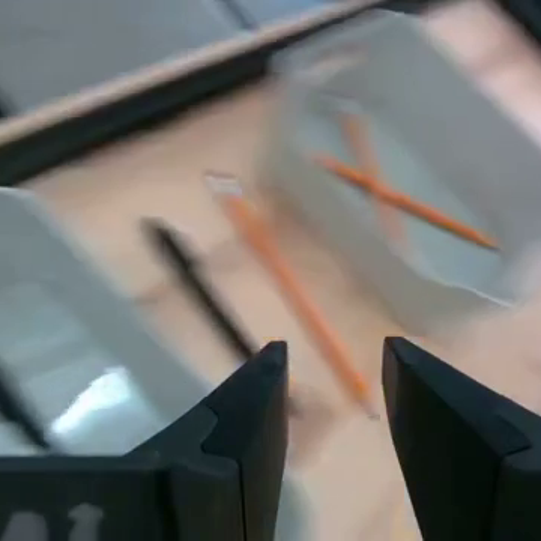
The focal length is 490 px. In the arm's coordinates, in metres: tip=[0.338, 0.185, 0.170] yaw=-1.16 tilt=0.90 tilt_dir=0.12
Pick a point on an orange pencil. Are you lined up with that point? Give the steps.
Orange pencil: at (226, 187)
Going straight down, the gripper lands at: (199, 464)
Gap right in the picture ≈ 0.002 m
Gap up in the picture ≈ 0.174 m
Picture right, in the arm's axes = (cos(yaw), sin(yaw)) = (cos(-1.16), sin(-1.16)) = (0.399, -0.917)
Picture up, in the arm's axes = (-sin(yaw), cos(yaw)) = (0.917, 0.399)
Move = gap right · picture right + gap up · picture up = 0.002 · (0.399, -0.917) + 0.174 · (0.917, 0.399) = (0.160, 0.068) m
Target = tip + move = (0.338, 0.185) + (0.160, 0.068) = (0.498, 0.253) m
Distance to move = √(0.160² + 0.068²) = 0.174 m
Lined up (within 0.02 m)? 0.174 ≥ 0.02, so no
